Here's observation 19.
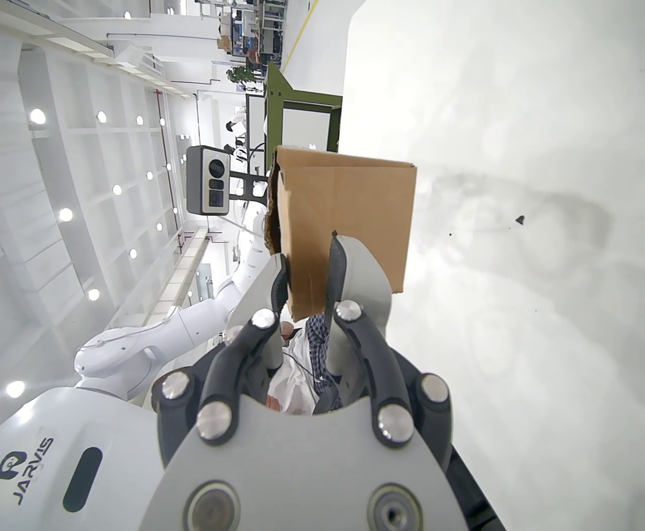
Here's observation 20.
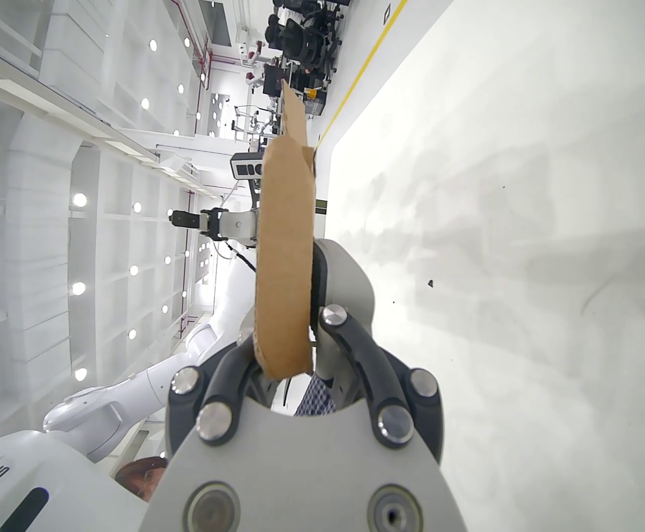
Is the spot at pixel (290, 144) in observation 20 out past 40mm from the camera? yes
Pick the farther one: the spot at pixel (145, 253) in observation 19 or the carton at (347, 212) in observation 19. Looks like the spot at pixel (145, 253) in observation 19.
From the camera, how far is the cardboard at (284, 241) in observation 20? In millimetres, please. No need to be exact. Approximately 88mm.
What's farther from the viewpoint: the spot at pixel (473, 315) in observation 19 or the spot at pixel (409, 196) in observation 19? The spot at pixel (473, 315) in observation 19, I'd say.
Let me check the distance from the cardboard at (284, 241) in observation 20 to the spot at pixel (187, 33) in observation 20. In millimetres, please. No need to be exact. Close to 8050mm.
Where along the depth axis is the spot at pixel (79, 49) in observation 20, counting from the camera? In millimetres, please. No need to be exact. It's about 2941mm away.
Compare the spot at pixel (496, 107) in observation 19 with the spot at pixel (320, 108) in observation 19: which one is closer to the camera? That's the spot at pixel (496, 107) in observation 19.
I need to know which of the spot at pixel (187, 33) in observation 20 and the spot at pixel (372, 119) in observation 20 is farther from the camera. The spot at pixel (187, 33) in observation 20 is deeper.
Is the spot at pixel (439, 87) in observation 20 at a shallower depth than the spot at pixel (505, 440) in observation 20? no
